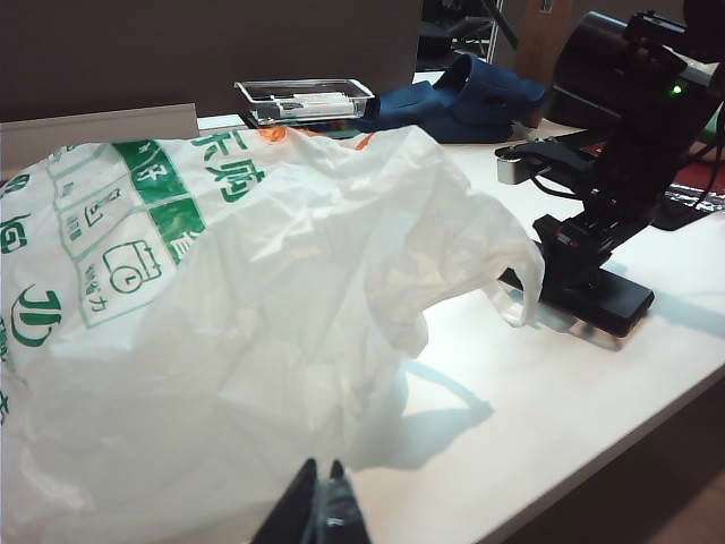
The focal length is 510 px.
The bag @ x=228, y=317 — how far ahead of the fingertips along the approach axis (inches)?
4.7
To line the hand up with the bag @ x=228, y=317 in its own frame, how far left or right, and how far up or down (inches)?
left: 2.1 and down: 1.8
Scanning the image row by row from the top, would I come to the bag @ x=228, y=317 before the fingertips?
yes
